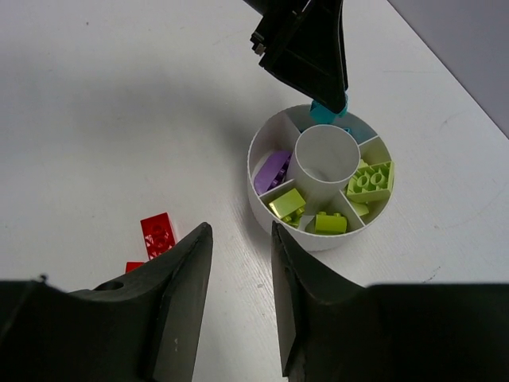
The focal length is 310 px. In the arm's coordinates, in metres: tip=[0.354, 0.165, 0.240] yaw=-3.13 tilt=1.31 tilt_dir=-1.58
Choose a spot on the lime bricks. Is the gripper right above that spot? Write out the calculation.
Lime bricks: pixel (371, 180)
Where the gripper would land: (237, 291)
Offset right in the image ≈ 0.131 m
Offset up in the image ≈ 0.095 m
Image right, in the arm's axes = (cos(yaw), sin(yaw)) = (cos(-3.13), sin(-3.13)) = (-1.000, -0.012)
Image up, in the arm's axes = (-sin(yaw), cos(yaw)) = (0.012, -1.000)
Move = offset right × image right + offset up × image up = 0.131 × (-1.000, -0.012) + 0.095 × (0.012, -1.000) = (-0.130, -0.097) m
New position = tip + move = (0.354, 0.165) + (-0.130, -0.097) = (0.224, 0.068) m
Length of the move = √((-0.130)² + (-0.097)²) = 0.162 m
Lined up (within 0.02 m)? 0.162 ≥ 0.02, so no
